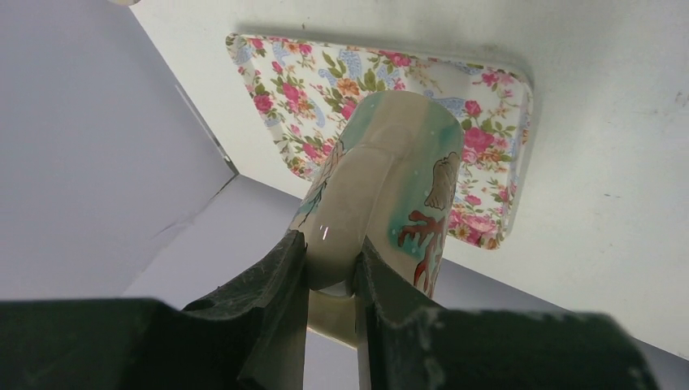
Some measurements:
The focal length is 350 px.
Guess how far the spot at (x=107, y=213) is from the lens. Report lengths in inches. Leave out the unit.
21.4
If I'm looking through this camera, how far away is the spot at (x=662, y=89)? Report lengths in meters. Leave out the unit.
0.184
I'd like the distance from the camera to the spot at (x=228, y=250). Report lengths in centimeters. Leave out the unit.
62.4
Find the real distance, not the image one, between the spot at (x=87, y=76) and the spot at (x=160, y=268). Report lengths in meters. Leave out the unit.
0.332
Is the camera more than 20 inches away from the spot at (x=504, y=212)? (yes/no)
no
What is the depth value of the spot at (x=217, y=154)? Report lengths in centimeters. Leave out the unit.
68.5
